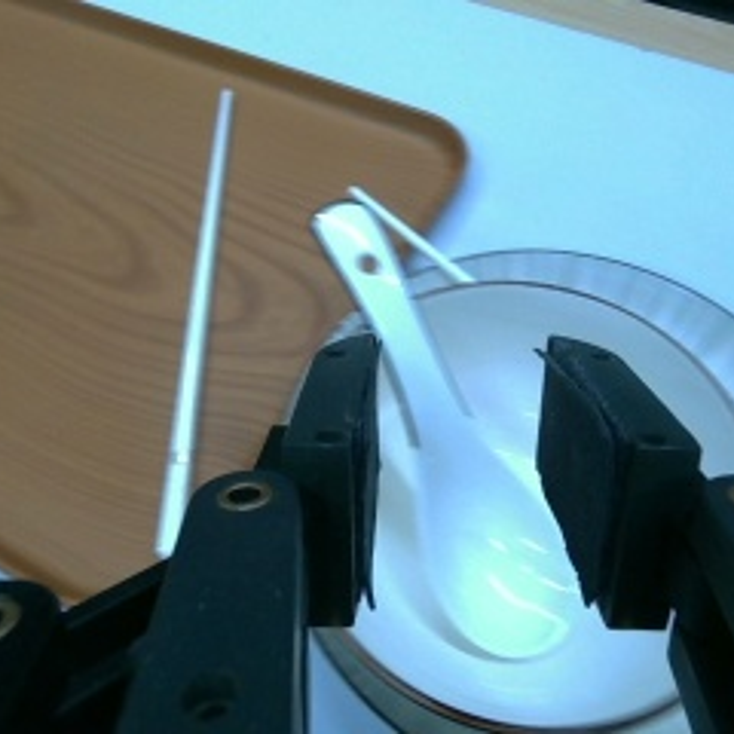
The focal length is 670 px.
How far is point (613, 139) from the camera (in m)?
0.338
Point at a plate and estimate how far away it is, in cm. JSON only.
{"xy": [594, 683], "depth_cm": 17.6}
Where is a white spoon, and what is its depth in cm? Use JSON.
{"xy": [500, 573], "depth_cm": 18.6}
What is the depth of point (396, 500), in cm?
18.7
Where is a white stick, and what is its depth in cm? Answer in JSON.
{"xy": [194, 350], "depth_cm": 26.2}
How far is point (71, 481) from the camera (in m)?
0.232
